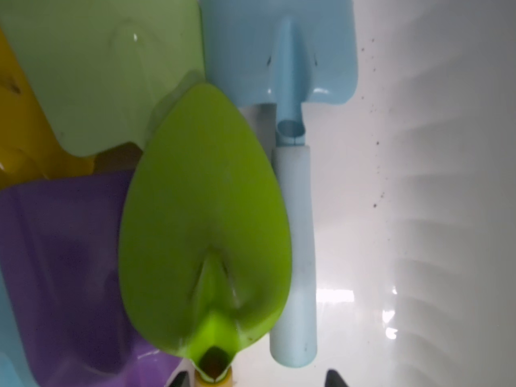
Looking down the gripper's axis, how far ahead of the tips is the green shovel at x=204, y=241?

2 cm

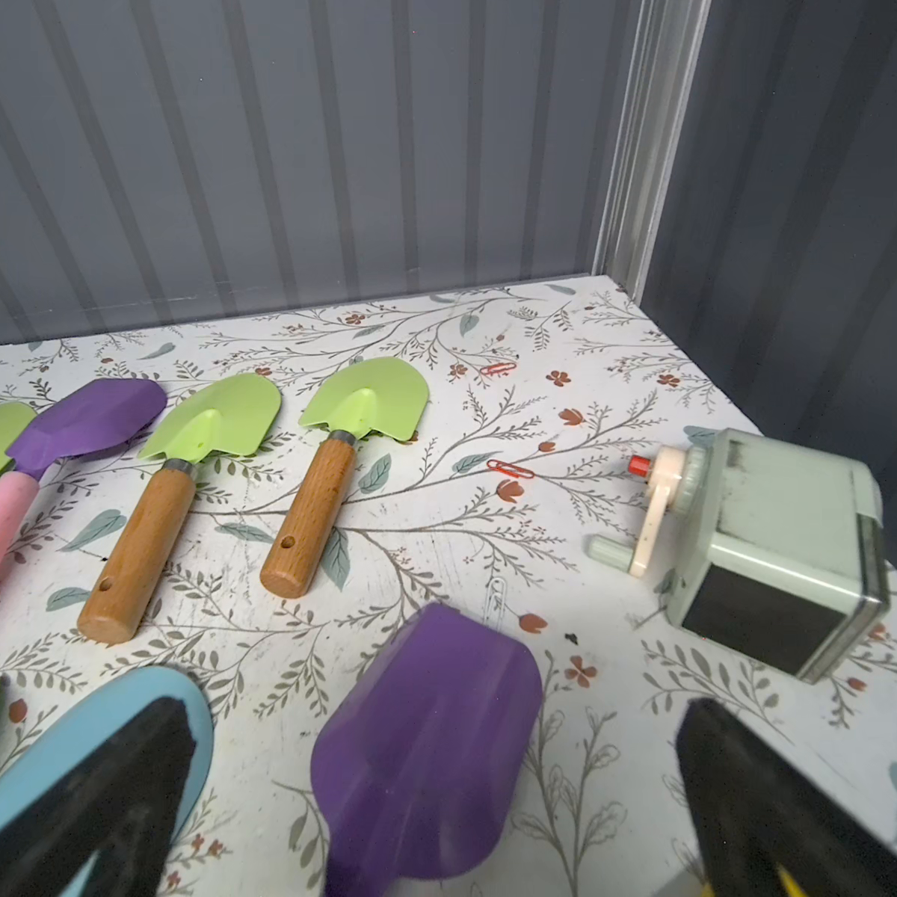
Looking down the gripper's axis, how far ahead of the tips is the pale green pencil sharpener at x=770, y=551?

8 cm

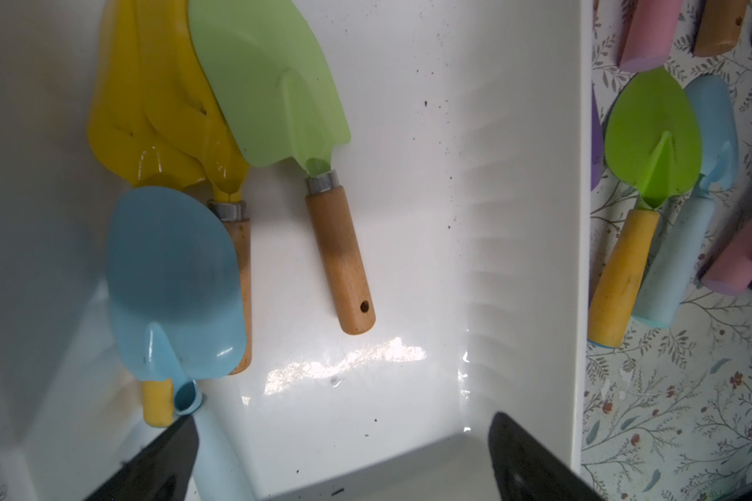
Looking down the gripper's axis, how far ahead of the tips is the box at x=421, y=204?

13 cm

